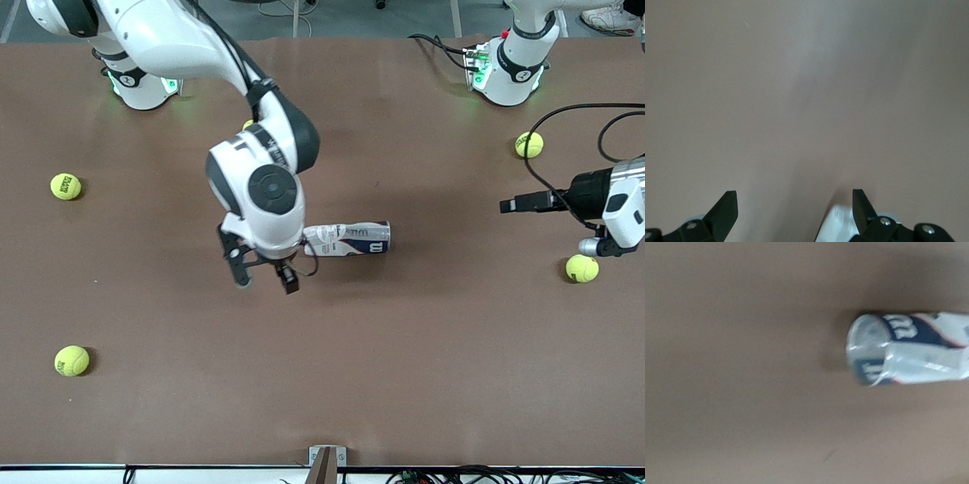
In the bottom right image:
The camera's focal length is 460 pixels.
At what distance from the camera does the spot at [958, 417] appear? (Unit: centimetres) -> 65.7 cm
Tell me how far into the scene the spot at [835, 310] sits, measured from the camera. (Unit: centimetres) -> 48.8 cm
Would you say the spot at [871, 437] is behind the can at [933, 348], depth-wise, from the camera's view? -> yes
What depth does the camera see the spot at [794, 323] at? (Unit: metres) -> 0.475 m
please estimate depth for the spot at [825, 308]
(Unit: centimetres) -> 48.2 cm
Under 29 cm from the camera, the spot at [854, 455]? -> no
